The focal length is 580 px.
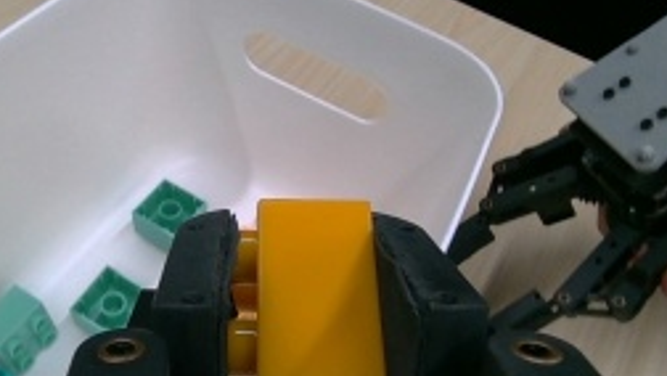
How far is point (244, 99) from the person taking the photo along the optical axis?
0.337 metres

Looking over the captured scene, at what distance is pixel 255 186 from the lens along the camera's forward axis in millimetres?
371

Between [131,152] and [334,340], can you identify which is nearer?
[334,340]

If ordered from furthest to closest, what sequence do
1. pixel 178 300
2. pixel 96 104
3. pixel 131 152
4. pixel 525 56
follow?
1. pixel 525 56
2. pixel 131 152
3. pixel 96 104
4. pixel 178 300

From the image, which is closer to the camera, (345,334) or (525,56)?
(345,334)

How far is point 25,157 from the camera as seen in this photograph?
0.821ft

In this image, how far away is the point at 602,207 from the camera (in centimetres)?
32.4

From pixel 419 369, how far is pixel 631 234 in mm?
249

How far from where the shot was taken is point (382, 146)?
31.5 cm

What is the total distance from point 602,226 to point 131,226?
0.264 m

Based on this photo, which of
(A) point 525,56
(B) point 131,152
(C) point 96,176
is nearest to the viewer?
(C) point 96,176

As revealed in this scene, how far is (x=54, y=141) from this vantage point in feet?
0.871

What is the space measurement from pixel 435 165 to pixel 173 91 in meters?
0.153

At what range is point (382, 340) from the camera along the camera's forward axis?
9.0cm

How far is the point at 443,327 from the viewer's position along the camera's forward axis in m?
0.074

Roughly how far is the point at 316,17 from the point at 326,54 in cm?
1.9

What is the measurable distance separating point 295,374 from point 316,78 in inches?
15.58

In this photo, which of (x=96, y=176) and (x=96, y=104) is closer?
(x=96, y=104)

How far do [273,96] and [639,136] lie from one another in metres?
0.175

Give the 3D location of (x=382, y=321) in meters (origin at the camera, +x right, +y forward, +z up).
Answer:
(0.007, 0.091, -0.021)

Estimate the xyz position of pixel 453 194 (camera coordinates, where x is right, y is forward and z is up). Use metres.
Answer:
(0.046, 0.235, -0.003)

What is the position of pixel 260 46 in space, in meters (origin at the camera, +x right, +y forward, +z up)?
(-0.061, 0.473, 0.115)

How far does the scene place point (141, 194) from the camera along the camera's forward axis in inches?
13.60
